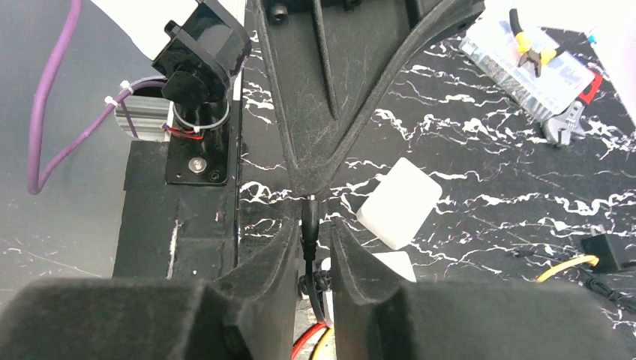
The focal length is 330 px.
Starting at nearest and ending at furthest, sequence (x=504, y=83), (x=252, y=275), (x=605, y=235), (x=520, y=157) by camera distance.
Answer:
(x=252, y=275)
(x=605, y=235)
(x=520, y=157)
(x=504, y=83)

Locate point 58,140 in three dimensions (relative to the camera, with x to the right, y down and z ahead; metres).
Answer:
(-0.296, -0.049, 0.365)

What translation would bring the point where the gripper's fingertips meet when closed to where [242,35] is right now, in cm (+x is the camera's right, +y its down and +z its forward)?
(-6.7, -16.2, 16.8)

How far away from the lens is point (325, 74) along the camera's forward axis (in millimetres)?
128

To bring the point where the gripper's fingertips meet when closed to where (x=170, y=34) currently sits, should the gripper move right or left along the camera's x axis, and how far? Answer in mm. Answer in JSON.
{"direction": "left", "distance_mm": 116}

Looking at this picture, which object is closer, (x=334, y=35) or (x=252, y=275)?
(x=252, y=275)

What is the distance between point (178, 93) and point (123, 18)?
7.5cm

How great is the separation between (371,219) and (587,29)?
700 millimetres

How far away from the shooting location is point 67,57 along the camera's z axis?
1.347 feet

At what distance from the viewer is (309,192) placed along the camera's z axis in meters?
0.134

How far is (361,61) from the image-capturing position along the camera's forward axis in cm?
13.0

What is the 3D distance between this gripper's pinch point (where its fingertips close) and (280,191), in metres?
0.249

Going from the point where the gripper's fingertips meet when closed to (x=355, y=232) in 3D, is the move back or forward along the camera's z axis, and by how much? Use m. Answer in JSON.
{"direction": "back", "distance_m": 0.028}

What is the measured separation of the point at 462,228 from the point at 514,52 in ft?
1.056

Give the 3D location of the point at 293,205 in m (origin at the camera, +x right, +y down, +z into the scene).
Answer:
(-0.030, 0.027, 0.392)

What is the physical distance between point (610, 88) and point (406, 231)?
1.874ft

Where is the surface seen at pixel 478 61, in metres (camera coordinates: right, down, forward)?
(0.277, -0.211, 0.558)

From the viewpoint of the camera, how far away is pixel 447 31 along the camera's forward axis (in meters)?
0.148

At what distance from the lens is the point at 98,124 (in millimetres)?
379

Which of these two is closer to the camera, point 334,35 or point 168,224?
point 334,35

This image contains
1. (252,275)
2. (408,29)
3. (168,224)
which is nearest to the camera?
(252,275)

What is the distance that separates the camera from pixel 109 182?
35.8 centimetres

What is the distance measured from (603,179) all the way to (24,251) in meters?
0.776

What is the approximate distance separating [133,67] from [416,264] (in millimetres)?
440

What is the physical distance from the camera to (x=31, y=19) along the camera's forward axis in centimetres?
42.3

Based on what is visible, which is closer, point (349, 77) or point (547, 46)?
point (349, 77)

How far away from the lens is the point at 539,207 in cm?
46.7
